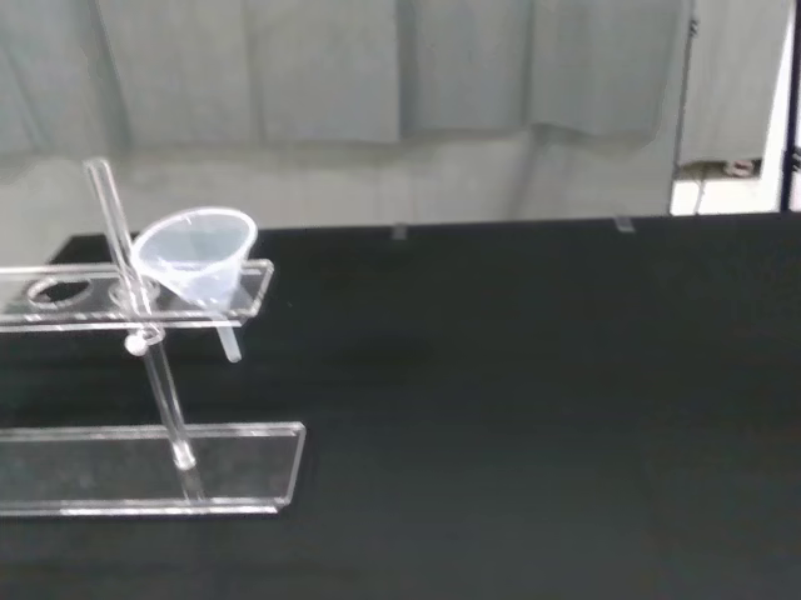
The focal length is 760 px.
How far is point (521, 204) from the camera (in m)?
1.495
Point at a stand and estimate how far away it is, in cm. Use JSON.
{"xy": [152, 451], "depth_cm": 69.5}
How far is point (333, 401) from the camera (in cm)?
74.4
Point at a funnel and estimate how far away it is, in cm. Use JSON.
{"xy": [194, 256], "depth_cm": 57.1}
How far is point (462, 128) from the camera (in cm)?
135.7
